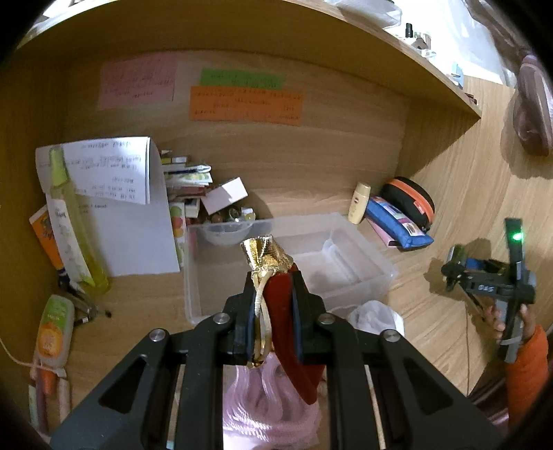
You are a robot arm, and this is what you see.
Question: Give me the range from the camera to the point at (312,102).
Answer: 363mm or so.

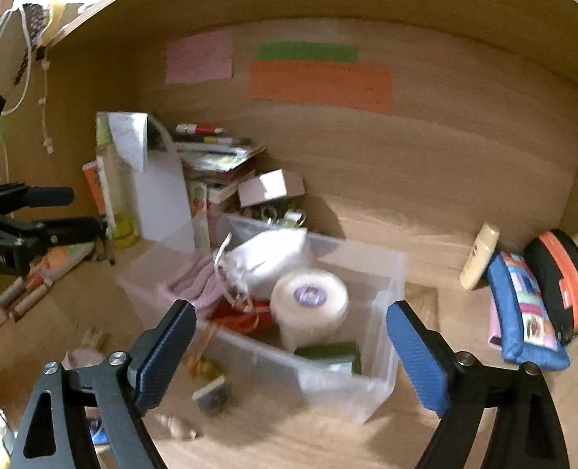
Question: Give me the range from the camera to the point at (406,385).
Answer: 208mm or so.

